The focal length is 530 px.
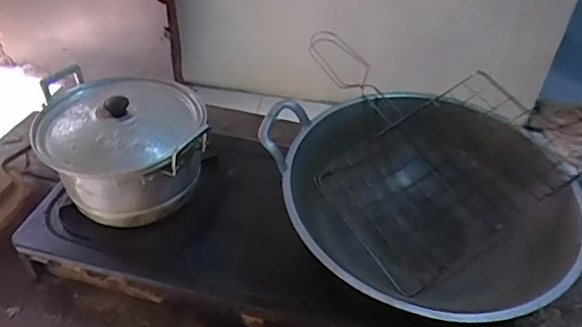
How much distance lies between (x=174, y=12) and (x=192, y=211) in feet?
4.378

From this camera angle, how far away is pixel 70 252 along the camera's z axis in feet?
2.589

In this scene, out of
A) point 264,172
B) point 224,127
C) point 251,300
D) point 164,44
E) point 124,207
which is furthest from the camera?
point 164,44

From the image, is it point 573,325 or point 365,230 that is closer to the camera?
point 365,230

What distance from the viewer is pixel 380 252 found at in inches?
28.02

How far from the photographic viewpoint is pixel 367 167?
2.572 ft

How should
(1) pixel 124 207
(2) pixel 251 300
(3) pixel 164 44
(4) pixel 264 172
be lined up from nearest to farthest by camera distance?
(1) pixel 124 207 < (2) pixel 251 300 < (4) pixel 264 172 < (3) pixel 164 44

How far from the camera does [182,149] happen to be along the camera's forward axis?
0.672 metres

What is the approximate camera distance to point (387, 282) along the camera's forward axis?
2.172 ft

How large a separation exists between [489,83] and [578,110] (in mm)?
1335

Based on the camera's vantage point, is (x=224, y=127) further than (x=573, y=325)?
Yes

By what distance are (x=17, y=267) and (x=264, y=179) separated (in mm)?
411

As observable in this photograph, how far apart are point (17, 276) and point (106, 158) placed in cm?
26.2

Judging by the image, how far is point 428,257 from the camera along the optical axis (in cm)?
73.1

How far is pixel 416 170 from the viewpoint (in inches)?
30.09

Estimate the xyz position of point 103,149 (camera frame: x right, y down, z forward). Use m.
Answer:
(-0.242, -0.018, 0.690)

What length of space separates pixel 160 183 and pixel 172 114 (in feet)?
0.332

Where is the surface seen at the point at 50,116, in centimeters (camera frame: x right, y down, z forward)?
(-32.8, -6.4, 73.0)

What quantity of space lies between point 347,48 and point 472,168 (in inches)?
11.04

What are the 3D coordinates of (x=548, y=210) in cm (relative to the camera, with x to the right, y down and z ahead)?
(33.4, 6.1, 69.2)

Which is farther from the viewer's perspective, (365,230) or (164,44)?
(164,44)

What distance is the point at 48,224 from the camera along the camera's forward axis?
0.796 m

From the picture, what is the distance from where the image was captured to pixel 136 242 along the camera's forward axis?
782 millimetres
